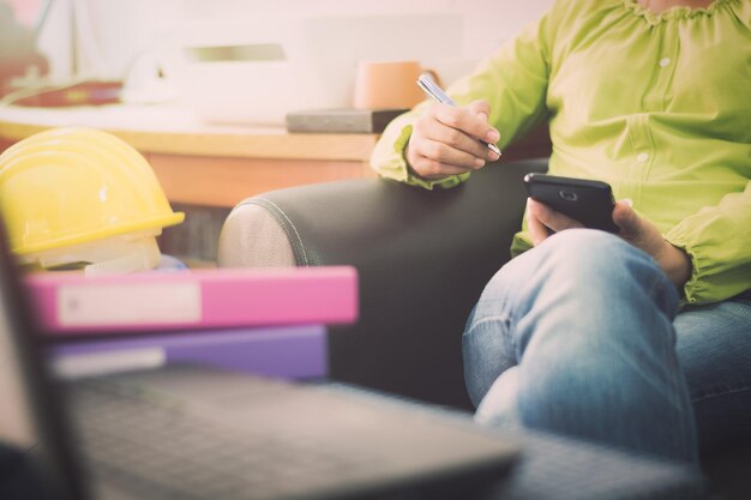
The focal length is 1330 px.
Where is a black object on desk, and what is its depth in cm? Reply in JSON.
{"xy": [341, 120], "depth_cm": 234.0}
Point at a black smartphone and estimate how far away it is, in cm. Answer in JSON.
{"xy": [575, 199], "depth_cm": 181.6}
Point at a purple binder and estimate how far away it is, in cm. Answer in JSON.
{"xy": [222, 349], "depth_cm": 132.3}
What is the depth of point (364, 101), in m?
2.46
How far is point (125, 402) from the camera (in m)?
1.28
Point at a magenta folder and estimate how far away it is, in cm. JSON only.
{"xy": [194, 300], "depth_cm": 129.9}
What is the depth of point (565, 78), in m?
2.23
